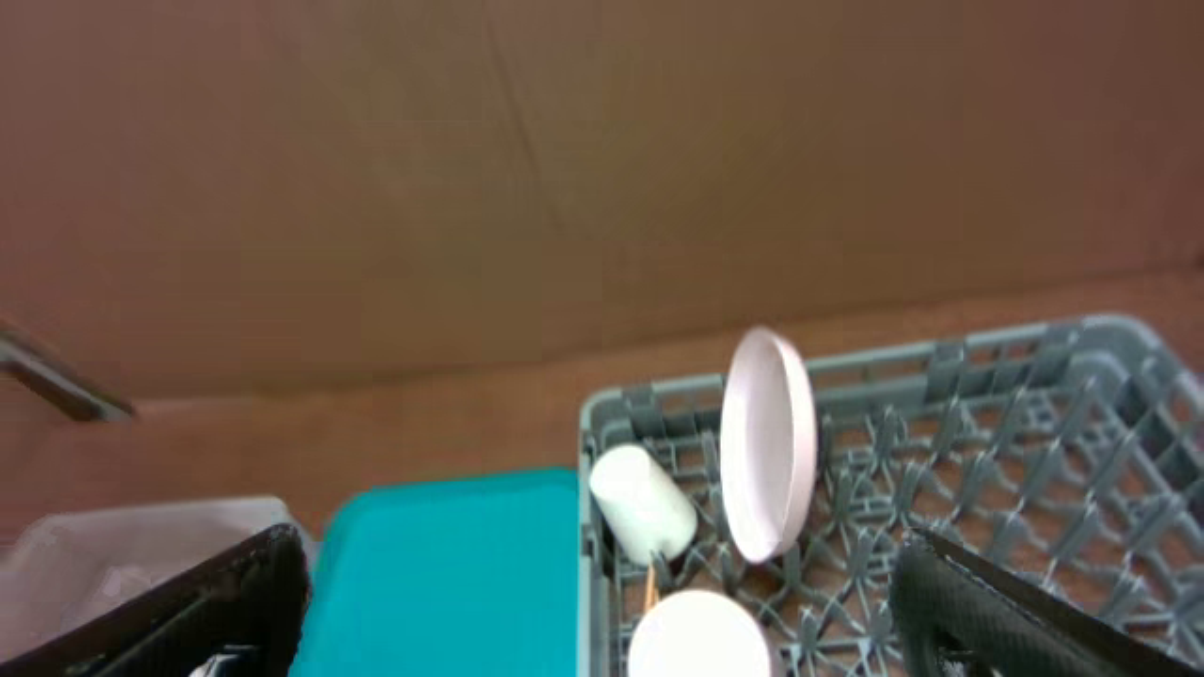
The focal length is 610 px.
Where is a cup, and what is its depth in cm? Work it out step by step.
Pixel: (646, 506)
Edge pixels: (608, 452), (676, 554)
Apparent size = sqrt((676 - 608)**2 + (554 - 452)**2) = 123 px
Real size ~ 10.3 cm
Distance = focal length * real size / apparent size = 610 * 10.3 / 123 = 51.1 cm
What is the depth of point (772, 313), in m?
0.716
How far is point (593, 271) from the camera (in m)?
0.677
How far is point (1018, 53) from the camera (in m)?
0.490
